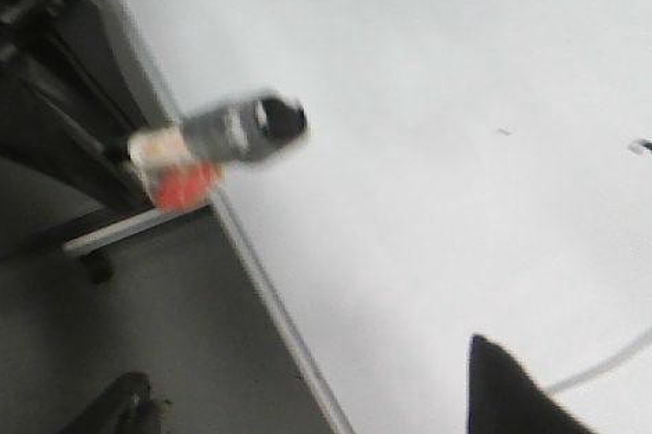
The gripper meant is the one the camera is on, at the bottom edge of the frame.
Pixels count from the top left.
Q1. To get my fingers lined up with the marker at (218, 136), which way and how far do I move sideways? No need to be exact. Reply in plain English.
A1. Centering the tool tip on the marker at (218, 136) calls for a sideways translation of 3 cm to the left.

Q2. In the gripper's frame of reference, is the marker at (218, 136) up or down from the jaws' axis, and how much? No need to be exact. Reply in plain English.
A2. The up/down move of the end effector in its own frame that lines it up with the marker at (218, 136) is 3 cm up.

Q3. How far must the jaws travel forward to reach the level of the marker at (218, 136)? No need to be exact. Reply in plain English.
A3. For the fingertips to be even with the marker at (218, 136), the arm must advance 10 cm.

